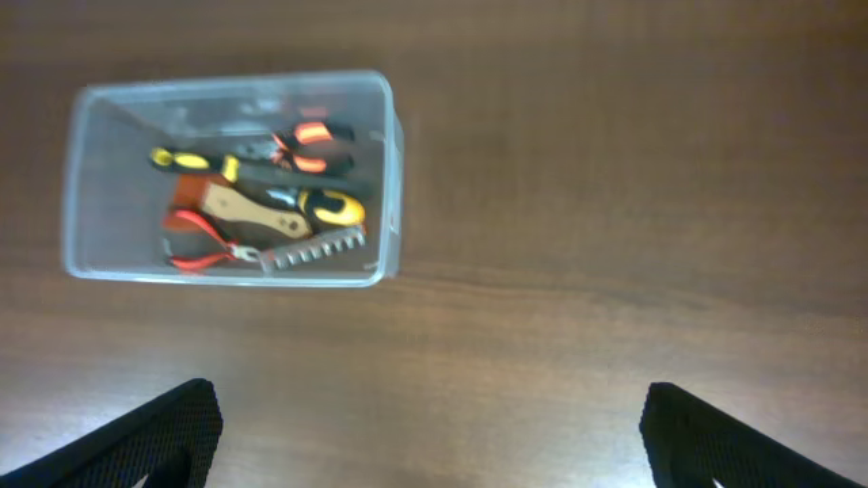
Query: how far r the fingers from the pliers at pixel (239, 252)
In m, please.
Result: 0.442 m
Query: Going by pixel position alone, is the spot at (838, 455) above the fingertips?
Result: no
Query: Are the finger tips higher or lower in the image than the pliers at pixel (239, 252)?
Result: lower
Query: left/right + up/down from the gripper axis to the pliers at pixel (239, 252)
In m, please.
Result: left 0.212 m; down 0.140 m
